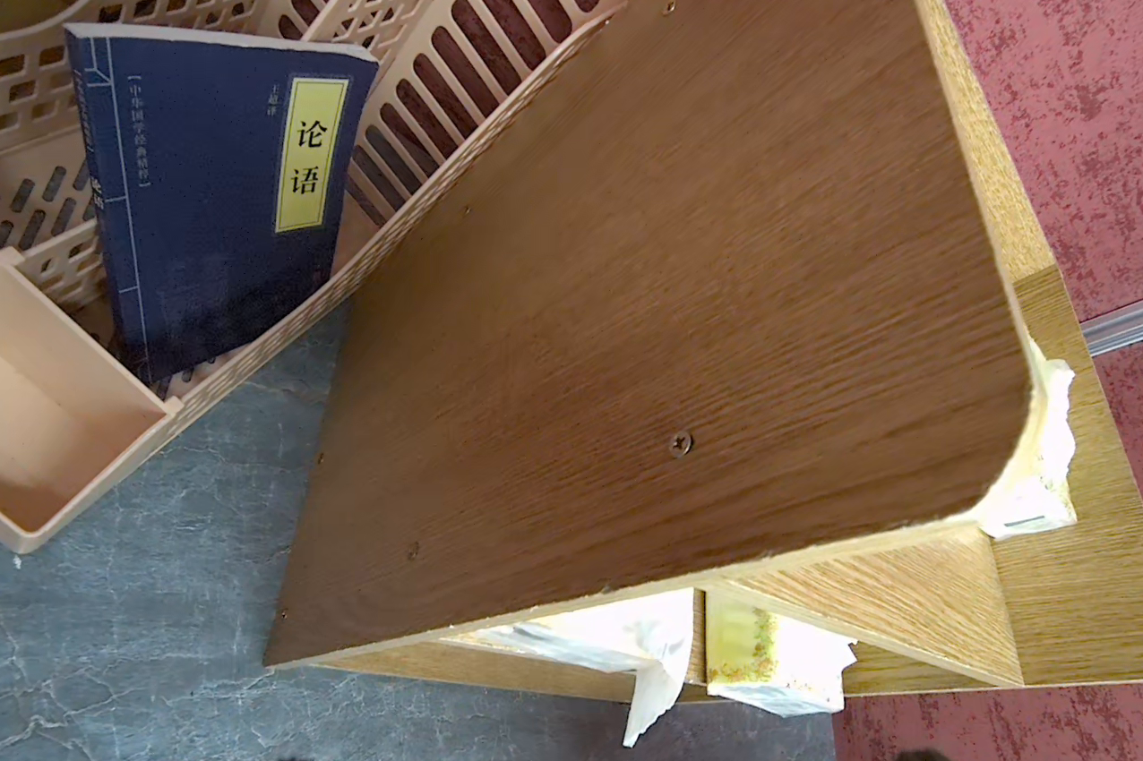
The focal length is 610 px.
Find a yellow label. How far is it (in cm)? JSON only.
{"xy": [319, 95], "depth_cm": 31.4}
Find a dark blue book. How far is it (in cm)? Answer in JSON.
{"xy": [217, 117], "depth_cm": 28.5}
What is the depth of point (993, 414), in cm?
11.6
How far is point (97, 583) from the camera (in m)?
0.316
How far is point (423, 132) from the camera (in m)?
0.434
